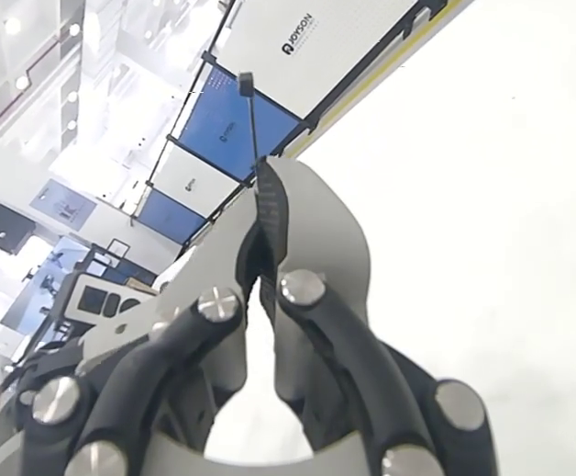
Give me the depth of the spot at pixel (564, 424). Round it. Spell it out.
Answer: seventeen centimetres
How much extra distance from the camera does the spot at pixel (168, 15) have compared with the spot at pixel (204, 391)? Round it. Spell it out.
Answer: five hundred fourteen centimetres
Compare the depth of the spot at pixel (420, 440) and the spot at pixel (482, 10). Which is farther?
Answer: the spot at pixel (482, 10)
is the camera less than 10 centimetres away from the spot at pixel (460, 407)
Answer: yes
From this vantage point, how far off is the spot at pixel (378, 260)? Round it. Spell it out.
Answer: thirty-six centimetres
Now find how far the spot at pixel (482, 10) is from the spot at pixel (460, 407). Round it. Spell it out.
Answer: forty-six centimetres
